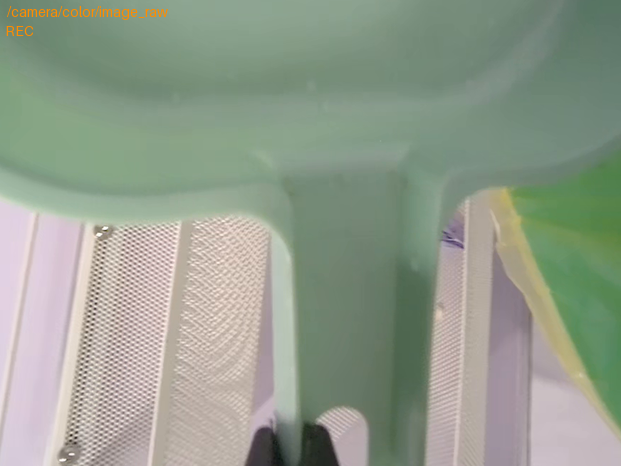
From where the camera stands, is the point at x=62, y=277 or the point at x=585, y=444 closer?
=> point at x=62, y=277
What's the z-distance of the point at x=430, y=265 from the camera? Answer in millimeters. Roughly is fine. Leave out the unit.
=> 85
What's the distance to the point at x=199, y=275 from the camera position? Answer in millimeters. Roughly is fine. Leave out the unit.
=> 233
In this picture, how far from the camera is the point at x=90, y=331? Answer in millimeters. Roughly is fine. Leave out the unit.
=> 336
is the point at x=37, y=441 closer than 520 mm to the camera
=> Yes.
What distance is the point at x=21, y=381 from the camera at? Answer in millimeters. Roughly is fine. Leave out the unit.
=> 333
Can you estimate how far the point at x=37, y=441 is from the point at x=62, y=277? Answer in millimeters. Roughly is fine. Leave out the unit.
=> 103
